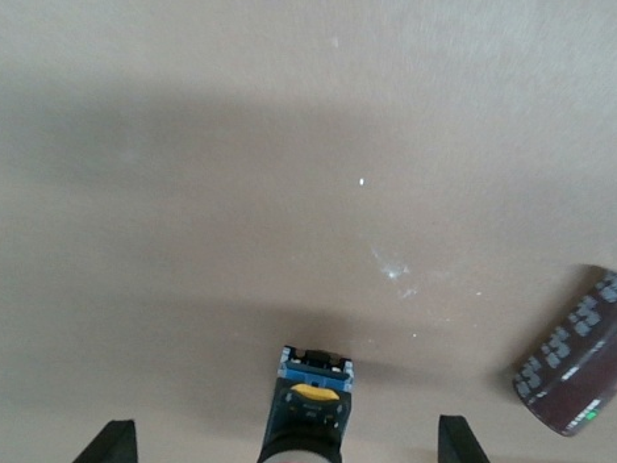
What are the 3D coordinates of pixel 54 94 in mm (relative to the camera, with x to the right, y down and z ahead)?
(-94, -51, 190)

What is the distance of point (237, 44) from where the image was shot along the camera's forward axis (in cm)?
18.2

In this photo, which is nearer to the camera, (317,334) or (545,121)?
(545,121)

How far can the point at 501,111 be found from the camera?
0.597 feet

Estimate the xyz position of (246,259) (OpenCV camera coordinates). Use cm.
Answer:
(-2.4, 1.1, 20.4)

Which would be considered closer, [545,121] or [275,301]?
[545,121]

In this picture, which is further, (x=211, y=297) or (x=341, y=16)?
(x=211, y=297)

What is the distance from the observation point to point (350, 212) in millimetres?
196

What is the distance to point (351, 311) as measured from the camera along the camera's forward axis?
0.207m

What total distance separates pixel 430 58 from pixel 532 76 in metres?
0.037

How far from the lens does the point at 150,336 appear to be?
0.216 m

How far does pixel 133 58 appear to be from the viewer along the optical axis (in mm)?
185

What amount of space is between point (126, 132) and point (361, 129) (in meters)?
0.087

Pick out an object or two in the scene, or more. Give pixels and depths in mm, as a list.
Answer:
- matte brown tabletop (319, 113): 186 mm
- dark maroon cylindrical capacitor (593, 351): 181 mm

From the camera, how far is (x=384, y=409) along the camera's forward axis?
0.718 feet

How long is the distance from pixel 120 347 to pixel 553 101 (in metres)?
0.197

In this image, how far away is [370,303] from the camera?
0.675ft

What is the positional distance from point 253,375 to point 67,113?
0.127 m
